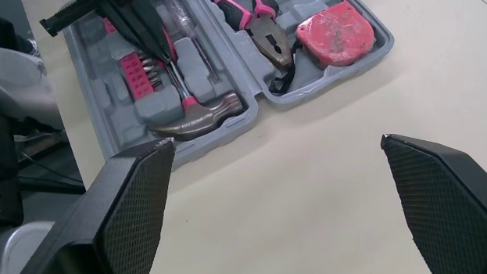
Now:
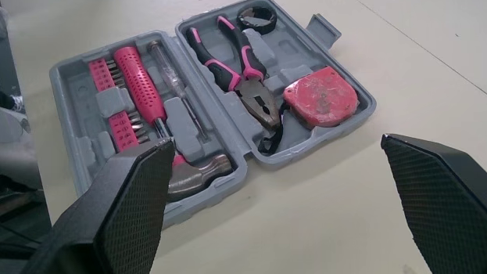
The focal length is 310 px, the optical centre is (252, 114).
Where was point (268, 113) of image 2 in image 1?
[280, 52]
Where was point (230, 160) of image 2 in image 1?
[241, 99]
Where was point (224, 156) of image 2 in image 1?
[235, 95]
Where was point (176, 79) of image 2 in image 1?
[185, 18]
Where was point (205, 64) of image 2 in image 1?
[215, 1]
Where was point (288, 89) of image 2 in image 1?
[301, 27]
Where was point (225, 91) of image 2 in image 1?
[236, 30]
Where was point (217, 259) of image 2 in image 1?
[230, 193]
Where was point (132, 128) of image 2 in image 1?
[144, 70]
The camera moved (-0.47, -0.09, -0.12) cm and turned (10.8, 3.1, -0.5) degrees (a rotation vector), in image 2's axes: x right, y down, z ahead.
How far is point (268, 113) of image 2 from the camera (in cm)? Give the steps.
In image 1: (280, 52)
Lens distortion: small
With the camera's turn undone = (280, 52) rotated by (-10.8, -3.1, 0.5) degrees = (263, 112)
Parallax in x = 263 - 268 = -5 px, too small to triangulate
Depth by eye ≈ 27.2 cm
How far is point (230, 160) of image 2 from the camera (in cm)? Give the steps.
In image 1: (241, 99)
Lens distortion: small
With the camera's turn undone = (241, 99) rotated by (-10.8, -3.1, 0.5) degrees = (224, 158)
Parallax in x = 224 - 230 = -6 px, too small to triangulate
Depth by eye ≈ 24.6 cm
